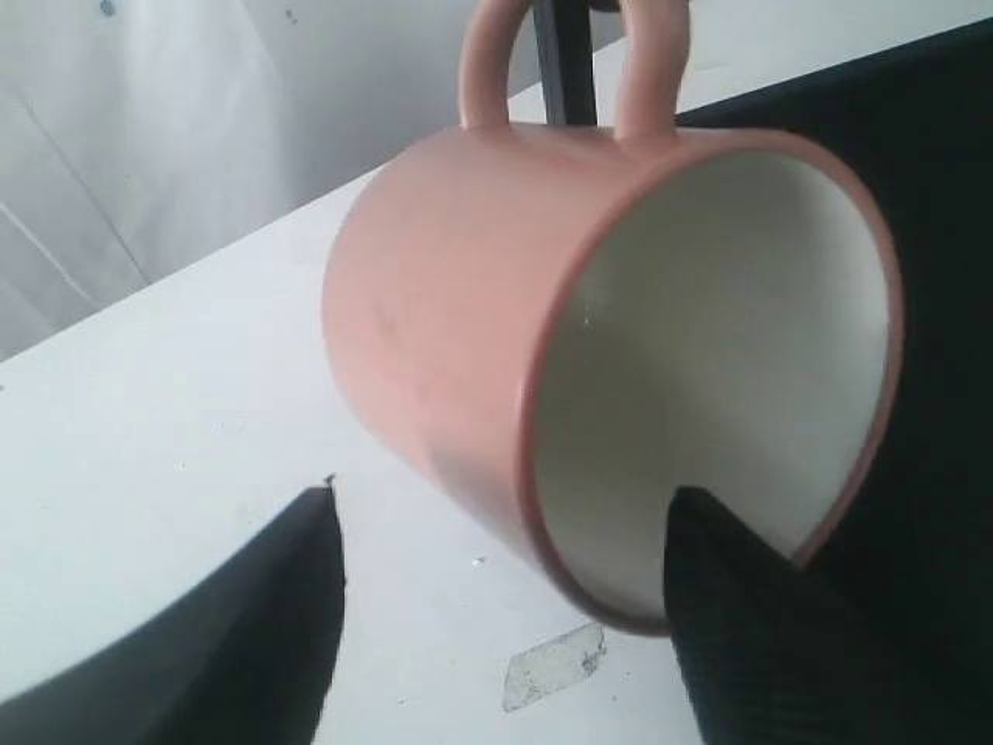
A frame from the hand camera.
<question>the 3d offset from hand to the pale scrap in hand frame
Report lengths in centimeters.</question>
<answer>The gripper-frame move from the fingertips to the pale scrap is 2.4 centimetres right, 17.6 centimetres down and 15.8 centimetres forward.</answer>
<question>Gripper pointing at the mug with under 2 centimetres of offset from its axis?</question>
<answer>no</answer>
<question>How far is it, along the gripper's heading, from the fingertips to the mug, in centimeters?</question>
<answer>Ignoring sideways offset, the mug is ahead of the fingertips along the approach axis by 0.8 centimetres.</answer>
